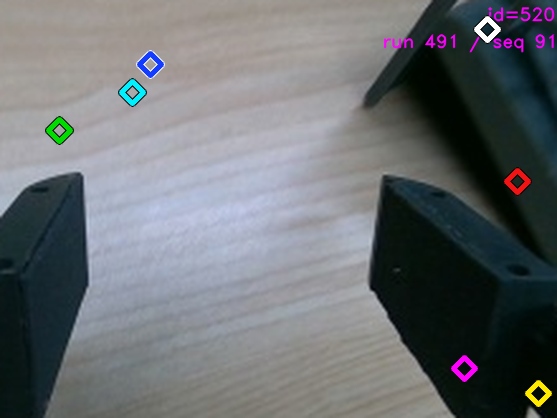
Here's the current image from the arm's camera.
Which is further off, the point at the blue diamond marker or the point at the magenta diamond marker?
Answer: The point at the blue diamond marker is the more distant one.
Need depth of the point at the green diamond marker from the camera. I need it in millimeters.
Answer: The camera is 150 mm from the point at the green diamond marker.
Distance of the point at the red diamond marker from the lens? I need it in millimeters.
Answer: Close to 169 mm.
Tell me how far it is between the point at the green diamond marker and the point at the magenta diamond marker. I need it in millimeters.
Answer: They're about 120 mm apart.
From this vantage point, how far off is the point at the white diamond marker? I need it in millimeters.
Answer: About 162 mm from the camera.
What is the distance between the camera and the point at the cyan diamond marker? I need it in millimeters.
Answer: 165 mm.
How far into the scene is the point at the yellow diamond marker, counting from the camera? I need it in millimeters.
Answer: I'd estimate 77 mm.
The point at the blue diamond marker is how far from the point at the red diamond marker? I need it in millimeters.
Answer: I'd say 114 mm.
